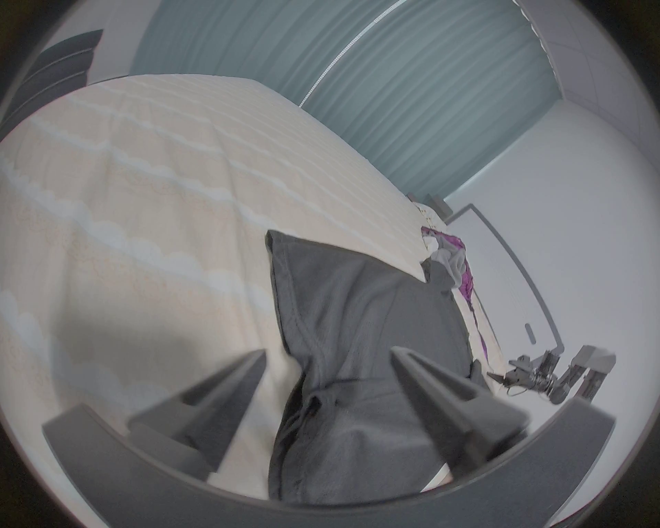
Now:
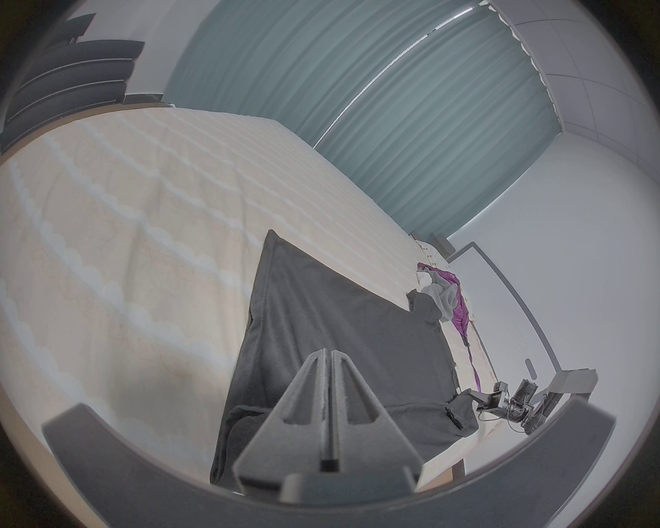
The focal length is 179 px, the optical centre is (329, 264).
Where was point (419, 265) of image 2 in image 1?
[423, 229]
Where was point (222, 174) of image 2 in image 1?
[196, 133]
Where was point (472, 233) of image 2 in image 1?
[469, 194]
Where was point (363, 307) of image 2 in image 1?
[390, 286]
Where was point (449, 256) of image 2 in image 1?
[446, 218]
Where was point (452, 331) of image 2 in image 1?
[460, 297]
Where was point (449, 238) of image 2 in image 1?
[445, 199]
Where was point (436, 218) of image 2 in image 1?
[432, 178]
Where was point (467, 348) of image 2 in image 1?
[472, 313]
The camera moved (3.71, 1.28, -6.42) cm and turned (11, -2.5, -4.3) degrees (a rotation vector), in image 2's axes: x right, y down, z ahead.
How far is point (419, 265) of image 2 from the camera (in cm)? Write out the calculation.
Match in image 1: (423, 229)
Lens distortion: too large to triangulate
Depth by eye ≈ 88.4 cm
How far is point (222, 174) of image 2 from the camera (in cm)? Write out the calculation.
Match in image 1: (196, 133)
Lens distortion: too large to triangulate
Depth by eye ≈ 26.7 cm
